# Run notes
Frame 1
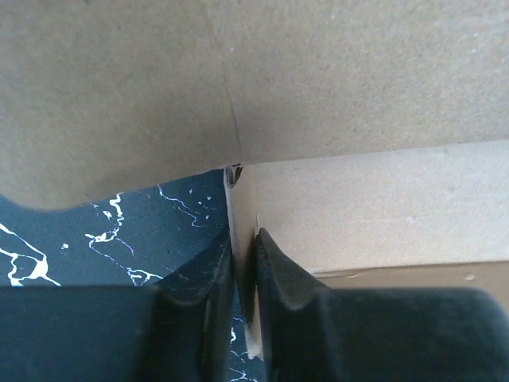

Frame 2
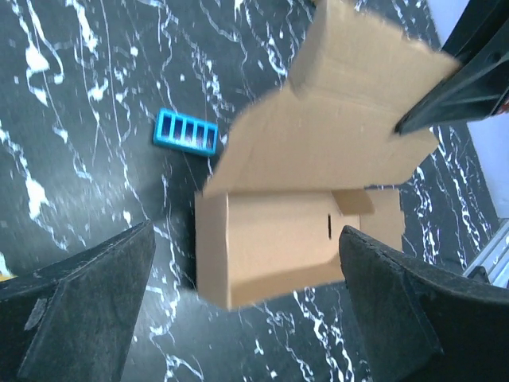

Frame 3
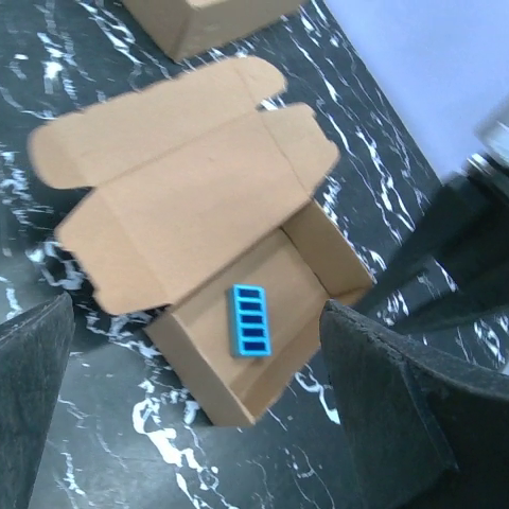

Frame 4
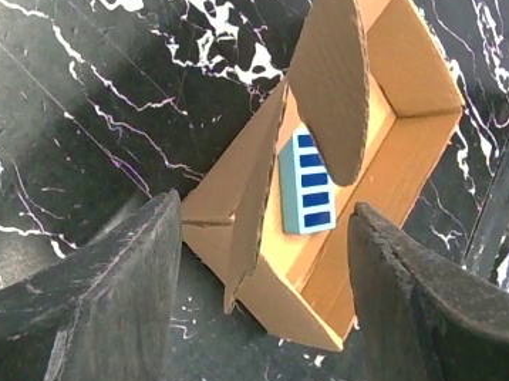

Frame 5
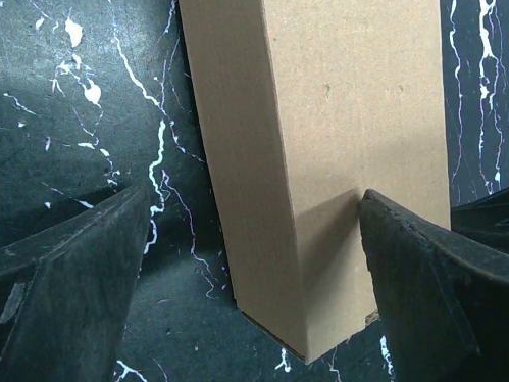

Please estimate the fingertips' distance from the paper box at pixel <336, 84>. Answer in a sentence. The fingertips are 2.0 in from the paper box at pixel <336, 84>.
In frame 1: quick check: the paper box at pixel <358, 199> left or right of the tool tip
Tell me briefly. Right, I think.
